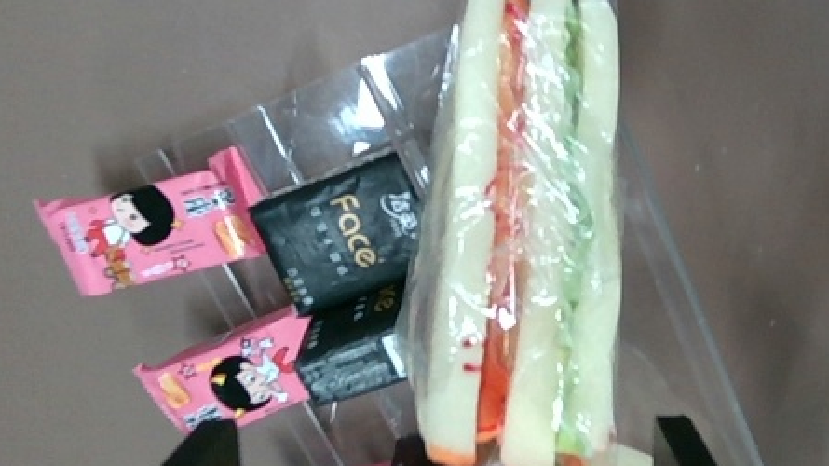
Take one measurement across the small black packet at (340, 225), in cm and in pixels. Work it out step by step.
Actual size ≈ 5.2 cm
Opposite edges: (323, 179), (366, 291)
Size in pixels = sqrt((366 - 323)^2 + (291 - 179)^2) = 120 px
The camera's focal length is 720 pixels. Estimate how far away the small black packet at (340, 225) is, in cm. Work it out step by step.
Distance = focal length * actual size / size in pixels = 720 * 5.2 / 120 = 31.2 cm
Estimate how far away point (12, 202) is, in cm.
43.1
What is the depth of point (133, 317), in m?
0.448
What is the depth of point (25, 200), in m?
0.430
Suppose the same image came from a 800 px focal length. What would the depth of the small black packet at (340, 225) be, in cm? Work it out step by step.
Distance = focal length * actual size / size in pixels = 800 * 5.2 / 120 = 34.7 cm
